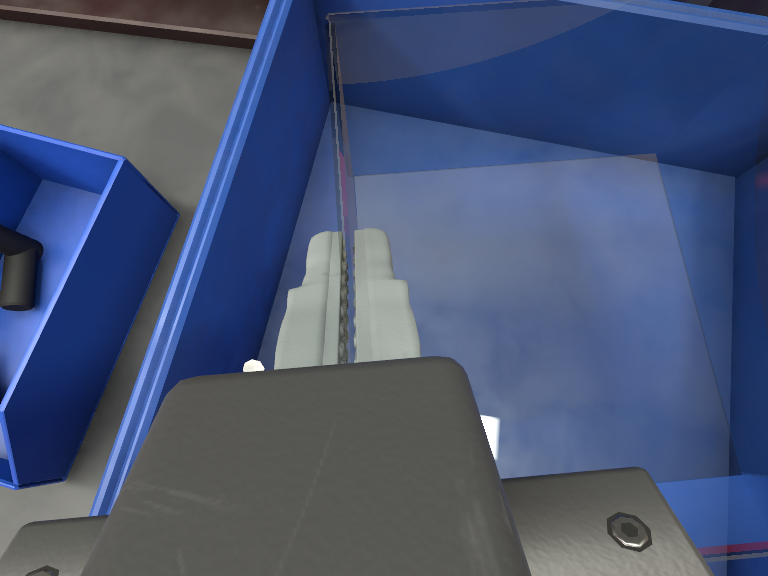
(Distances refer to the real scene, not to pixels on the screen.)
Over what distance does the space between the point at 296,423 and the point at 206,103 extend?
0.371 m

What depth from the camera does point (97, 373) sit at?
29.0 cm

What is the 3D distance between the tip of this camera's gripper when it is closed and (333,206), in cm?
17.1

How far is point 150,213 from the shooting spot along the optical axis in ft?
0.983

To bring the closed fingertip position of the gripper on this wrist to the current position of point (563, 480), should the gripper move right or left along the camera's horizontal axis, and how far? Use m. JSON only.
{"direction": "right", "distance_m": 0.034}

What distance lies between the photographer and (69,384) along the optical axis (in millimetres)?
268

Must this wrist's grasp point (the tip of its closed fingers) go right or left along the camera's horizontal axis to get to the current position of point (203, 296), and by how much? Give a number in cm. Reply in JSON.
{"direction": "left", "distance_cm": 6.5}

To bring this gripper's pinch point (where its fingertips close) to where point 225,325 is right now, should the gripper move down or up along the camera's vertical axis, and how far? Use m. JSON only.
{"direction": "down", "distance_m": 0.031}

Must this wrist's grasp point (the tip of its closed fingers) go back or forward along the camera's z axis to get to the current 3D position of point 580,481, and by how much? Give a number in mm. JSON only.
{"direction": "back", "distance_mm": 106}

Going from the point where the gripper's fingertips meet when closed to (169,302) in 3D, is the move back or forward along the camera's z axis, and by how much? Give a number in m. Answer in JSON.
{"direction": "forward", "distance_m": 0.027}

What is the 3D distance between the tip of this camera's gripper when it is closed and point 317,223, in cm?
16.7

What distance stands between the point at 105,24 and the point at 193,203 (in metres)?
0.164

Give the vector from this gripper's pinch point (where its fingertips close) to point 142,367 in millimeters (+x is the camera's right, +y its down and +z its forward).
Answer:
(-82, 43, 20)

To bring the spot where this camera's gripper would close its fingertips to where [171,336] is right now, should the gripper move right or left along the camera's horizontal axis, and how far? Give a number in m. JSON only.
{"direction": "left", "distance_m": 0.072}

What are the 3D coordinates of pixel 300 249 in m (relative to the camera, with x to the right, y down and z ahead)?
(-0.056, -0.026, 0.323)

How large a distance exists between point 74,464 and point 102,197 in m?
0.162

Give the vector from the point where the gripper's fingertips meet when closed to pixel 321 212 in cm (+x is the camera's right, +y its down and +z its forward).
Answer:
(-3.1, -3.9, 16.3)

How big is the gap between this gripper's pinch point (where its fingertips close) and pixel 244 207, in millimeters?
89

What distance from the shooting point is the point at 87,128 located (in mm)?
354

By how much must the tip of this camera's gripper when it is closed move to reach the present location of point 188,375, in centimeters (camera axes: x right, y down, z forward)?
(-7.2, 5.0, 4.1)
